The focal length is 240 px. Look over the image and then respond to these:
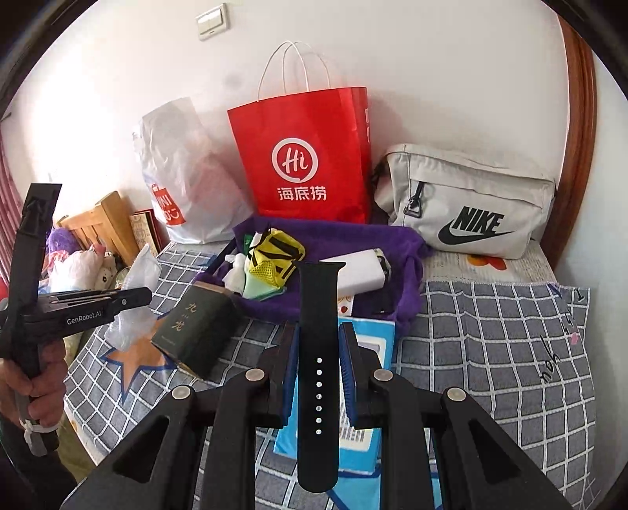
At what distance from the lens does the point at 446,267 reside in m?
0.37

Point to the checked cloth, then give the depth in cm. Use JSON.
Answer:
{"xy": [490, 345], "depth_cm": 25.1}

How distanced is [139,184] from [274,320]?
2.617 feet

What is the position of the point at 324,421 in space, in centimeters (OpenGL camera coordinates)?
(0.2, -6.5, -8.8)

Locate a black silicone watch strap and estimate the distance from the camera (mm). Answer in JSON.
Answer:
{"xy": [319, 353], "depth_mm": 108}

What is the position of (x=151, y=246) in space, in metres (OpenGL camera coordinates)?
(-0.666, 0.084, -0.793)

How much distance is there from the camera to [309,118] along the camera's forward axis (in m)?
0.33

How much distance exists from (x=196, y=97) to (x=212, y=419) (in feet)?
2.13

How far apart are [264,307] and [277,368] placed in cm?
24.4

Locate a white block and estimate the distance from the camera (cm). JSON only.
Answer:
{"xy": [361, 272], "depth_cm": 31.1}

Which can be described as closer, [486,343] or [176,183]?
[486,343]

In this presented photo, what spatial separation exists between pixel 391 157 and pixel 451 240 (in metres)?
0.17

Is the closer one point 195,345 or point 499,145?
point 195,345

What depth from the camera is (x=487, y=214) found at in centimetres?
32.1

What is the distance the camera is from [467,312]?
11.55 inches

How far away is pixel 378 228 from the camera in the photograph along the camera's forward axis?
0.41 m

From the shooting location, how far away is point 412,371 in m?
0.25

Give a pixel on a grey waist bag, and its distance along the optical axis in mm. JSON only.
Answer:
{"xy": [466, 200], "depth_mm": 326}

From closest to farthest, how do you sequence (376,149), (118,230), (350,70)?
(350,70), (376,149), (118,230)

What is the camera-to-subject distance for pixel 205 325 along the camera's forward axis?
274 millimetres

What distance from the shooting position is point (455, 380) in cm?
22.7

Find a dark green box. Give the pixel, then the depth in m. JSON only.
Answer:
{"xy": [196, 327], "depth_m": 0.267}
